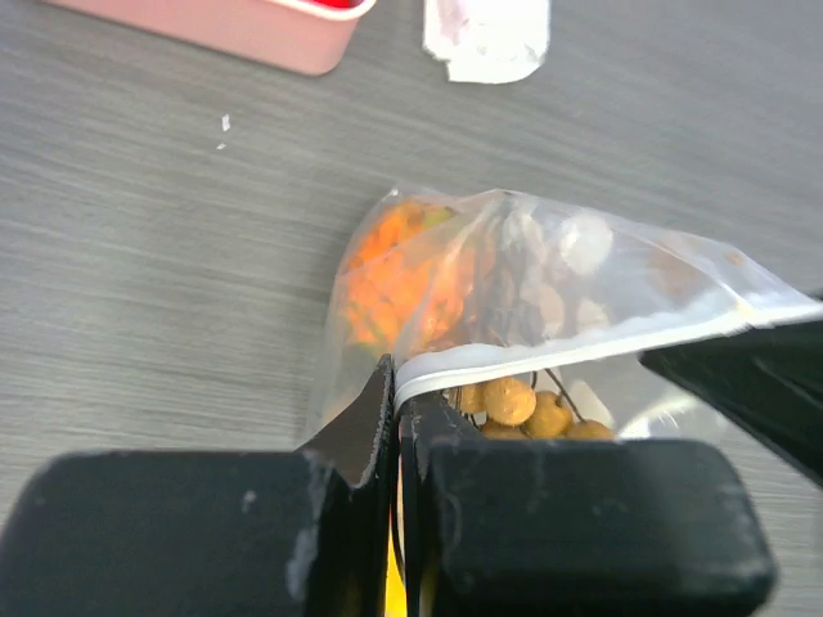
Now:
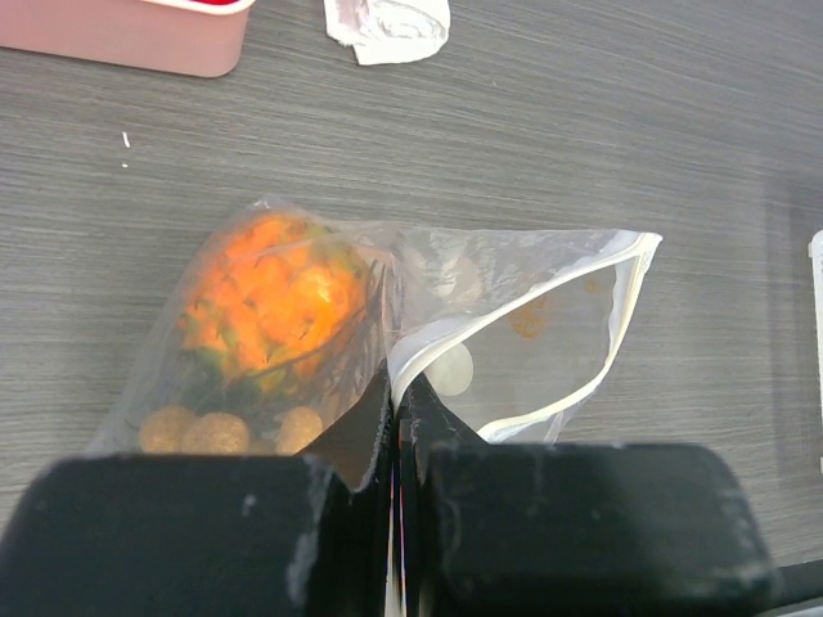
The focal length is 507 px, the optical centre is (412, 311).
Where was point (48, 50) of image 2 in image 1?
[171, 34]
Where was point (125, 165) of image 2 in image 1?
[221, 146]
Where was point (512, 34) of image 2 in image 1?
[601, 68]
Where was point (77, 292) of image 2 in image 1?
[160, 258]
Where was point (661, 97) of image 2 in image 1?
[743, 148]
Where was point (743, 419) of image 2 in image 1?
[784, 487]
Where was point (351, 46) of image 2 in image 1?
[444, 62]
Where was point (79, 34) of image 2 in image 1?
[202, 23]
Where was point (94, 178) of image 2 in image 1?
[191, 155]
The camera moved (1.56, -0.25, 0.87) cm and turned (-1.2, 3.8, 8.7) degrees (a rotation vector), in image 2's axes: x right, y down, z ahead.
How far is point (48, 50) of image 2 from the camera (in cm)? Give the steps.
Match in image 1: (171, 34)
Lens distortion: small
Corrected for the turn = (171, 34) rotated by (1.2, -3.8, -8.7) degrees = (83, 54)
Shift in x = 83 - 48 = 35 px
Pixels from centre = 83 - 412 = -329 px
Depth = (focal length × move right - pixels from centre × move ahead) / shift = (507 × 1.56 - (-329) × 0.87) / 35 = (790.92 - (-286.23)) / 35 = 1077.15 / 35 = 30.8 cm
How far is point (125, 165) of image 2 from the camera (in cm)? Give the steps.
Match in image 1: (221, 146)
Lens distortion: small
Corrected for the turn = (221, 146) rotated by (1.2, -3.8, -8.7) degrees = (156, 164)
Shift in x = 156 - 125 = 31 px
Pixels from centre = 156 - 412 = -256 px
Depth = (focal length × move right - pixels from centre × move ahead) / shift = (507 × 1.56 - (-256) × 0.87) / 31 = (790.92 - (-222.72)) / 31 = 1013.64 / 31 = 32.7 cm
